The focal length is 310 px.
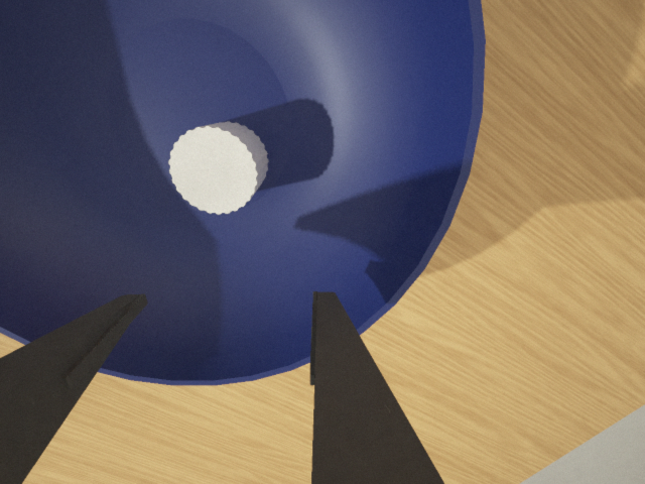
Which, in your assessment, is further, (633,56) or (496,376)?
(496,376)

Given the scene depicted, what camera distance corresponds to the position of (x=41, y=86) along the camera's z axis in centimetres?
12.5

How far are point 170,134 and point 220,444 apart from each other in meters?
0.23

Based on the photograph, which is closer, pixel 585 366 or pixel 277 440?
pixel 585 366

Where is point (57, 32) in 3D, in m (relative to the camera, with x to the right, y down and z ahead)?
(-0.102, -0.081, 0.119)

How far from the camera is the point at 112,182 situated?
0.15m

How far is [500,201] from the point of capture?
6.22 inches

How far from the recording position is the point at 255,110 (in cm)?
13.5

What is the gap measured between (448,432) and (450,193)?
216 millimetres

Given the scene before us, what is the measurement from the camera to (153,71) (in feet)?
0.42

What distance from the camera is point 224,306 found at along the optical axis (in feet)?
0.50

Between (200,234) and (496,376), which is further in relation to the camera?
(496,376)

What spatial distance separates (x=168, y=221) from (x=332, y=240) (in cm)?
8.3

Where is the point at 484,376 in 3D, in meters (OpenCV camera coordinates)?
(0.109, 0.091, 0.209)

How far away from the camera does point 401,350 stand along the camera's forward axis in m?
0.20

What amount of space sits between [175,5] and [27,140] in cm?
8.3

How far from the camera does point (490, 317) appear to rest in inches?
7.42
